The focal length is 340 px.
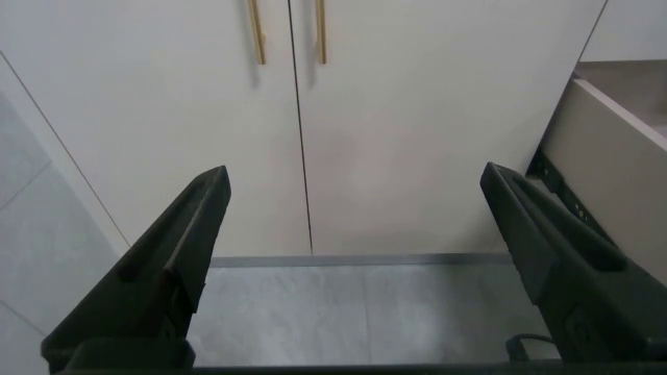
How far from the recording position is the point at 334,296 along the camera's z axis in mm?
776

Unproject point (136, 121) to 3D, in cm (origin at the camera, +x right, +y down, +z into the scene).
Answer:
(-31.0, -11.0, 54.2)

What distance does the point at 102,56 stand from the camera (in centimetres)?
47.6

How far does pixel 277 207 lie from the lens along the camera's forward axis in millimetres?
668

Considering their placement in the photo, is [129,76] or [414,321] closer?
[129,76]

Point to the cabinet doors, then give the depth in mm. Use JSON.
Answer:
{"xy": [418, 124], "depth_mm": 560}

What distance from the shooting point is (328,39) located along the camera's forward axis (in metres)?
0.468

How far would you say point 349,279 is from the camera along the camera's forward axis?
793 millimetres

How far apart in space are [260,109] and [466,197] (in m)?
0.422

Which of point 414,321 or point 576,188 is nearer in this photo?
point 576,188

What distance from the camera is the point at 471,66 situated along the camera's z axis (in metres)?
0.498

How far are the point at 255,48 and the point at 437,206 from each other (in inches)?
17.45

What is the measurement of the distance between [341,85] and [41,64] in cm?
42.7

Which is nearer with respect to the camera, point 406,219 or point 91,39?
point 91,39

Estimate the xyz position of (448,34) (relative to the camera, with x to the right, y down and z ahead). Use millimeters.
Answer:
(160, -214, 469)

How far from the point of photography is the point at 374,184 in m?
0.640

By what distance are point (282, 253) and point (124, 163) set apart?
360 millimetres

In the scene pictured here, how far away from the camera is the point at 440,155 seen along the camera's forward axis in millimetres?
601
